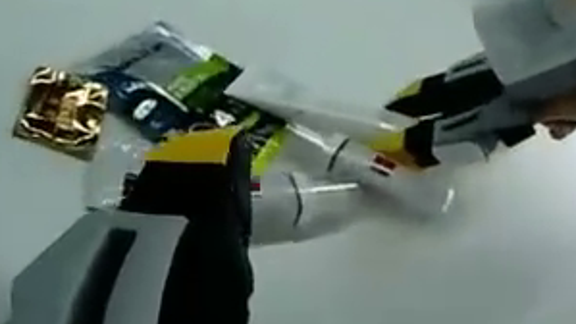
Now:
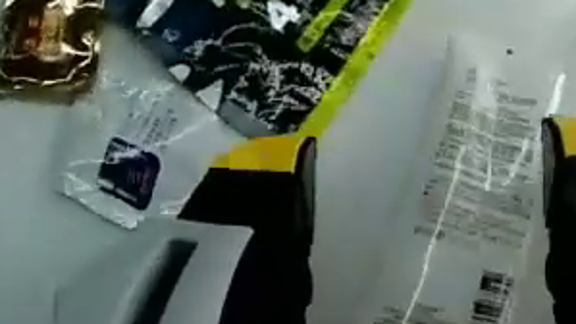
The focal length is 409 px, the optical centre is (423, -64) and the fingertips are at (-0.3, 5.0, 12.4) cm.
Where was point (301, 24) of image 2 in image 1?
[236, 124]
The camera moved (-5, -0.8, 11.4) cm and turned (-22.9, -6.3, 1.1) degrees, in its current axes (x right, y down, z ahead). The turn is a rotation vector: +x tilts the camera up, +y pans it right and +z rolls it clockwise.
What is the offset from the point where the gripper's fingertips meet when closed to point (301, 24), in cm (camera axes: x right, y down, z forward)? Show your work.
Same point in image 1: (236, 124)
Lens distortion: too large to triangulate
Depth: about 17.6 cm
Right of the camera: about -5.5 cm
Down from the camera: about 4.0 cm
From the fingertips = (right, down, depth) - fingertips = (-5.5, 4.0, 17.6) - (-0.3, 5.0, 12.4) = (-5.2, -1.0, 5.2) cm
Between the fingers? no
